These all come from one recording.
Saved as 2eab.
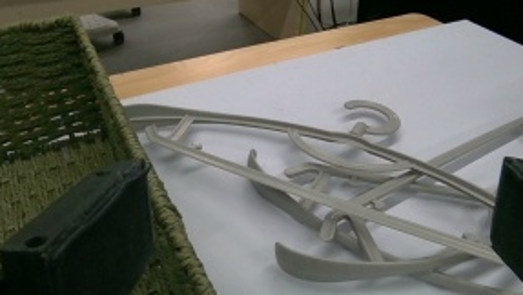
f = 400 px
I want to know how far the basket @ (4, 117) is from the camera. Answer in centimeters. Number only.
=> 33.1
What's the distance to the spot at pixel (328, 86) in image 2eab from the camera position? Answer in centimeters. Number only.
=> 47.7
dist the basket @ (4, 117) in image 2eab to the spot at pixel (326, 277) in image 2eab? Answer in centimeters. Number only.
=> 28.5
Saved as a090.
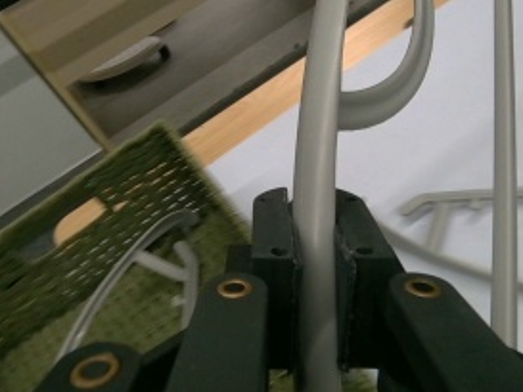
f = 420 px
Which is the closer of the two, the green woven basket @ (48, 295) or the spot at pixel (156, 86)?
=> green woven basket @ (48, 295)
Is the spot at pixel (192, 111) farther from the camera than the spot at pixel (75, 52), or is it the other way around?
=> spot at pixel (192, 111)
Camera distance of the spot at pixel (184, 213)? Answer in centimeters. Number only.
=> 40.0
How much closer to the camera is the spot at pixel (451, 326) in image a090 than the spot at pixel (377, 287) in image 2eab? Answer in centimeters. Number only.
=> 20.7
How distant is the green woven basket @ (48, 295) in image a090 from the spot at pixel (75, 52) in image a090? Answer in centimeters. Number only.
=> 110.7
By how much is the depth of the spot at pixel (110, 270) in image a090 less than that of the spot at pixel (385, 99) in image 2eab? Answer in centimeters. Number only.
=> 6.7
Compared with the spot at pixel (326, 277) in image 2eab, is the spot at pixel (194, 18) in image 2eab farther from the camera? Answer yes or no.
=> Yes
